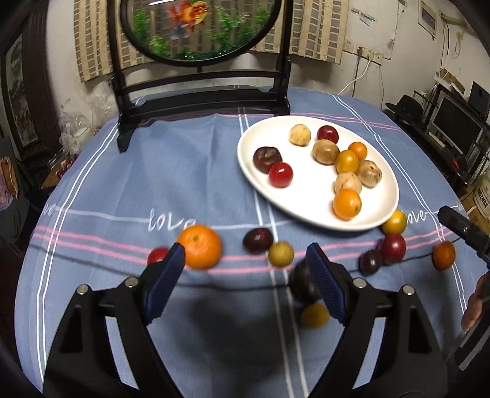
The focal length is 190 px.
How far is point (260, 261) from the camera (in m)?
0.183
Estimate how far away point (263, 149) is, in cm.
25.7
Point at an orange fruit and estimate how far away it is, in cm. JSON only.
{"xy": [201, 246], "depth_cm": 16.1}
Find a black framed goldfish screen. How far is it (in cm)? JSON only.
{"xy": [201, 101], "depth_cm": 35.0}
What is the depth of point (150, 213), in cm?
21.0
